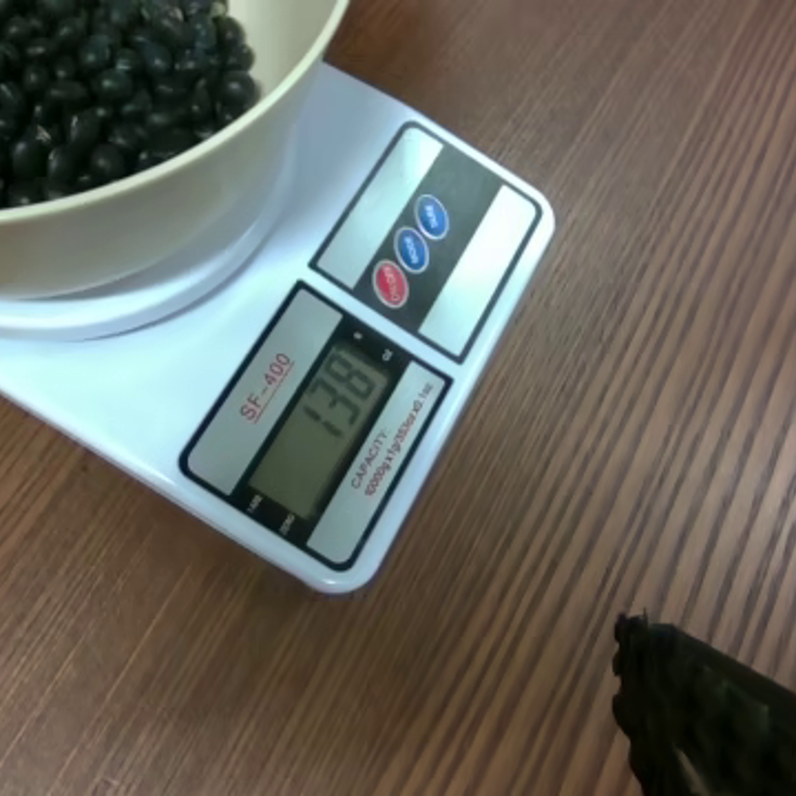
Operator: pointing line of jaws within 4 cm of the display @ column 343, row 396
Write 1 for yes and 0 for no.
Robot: 1
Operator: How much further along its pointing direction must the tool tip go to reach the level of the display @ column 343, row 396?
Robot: 11.9 cm
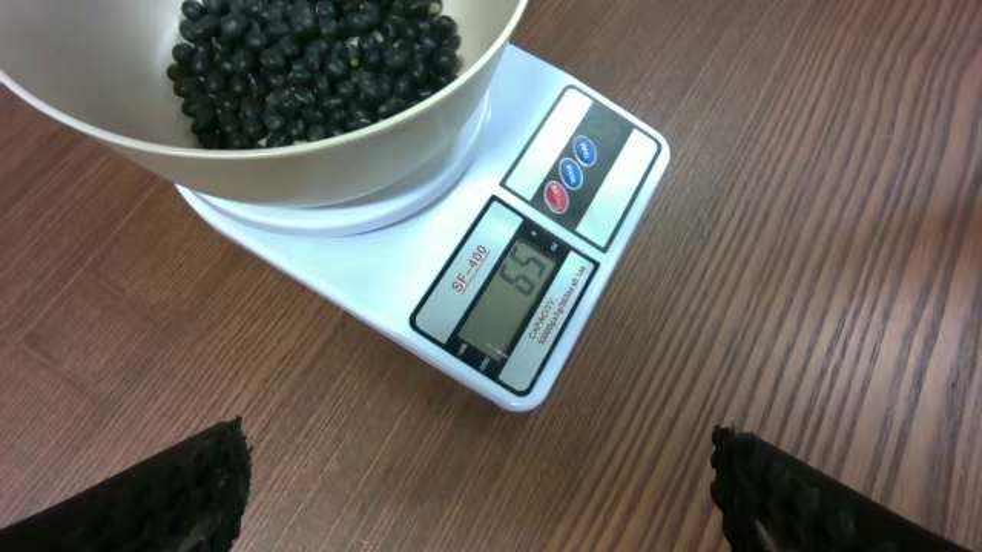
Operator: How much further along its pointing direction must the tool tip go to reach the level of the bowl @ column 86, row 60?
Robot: 11.6 cm
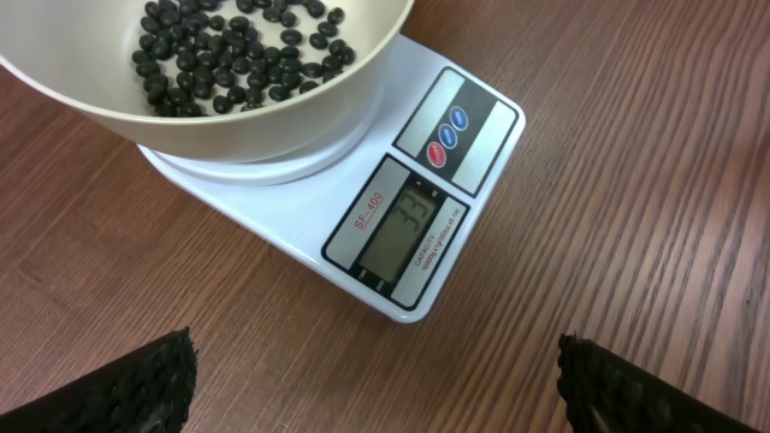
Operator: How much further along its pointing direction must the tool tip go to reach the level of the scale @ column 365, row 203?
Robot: 11.8 cm
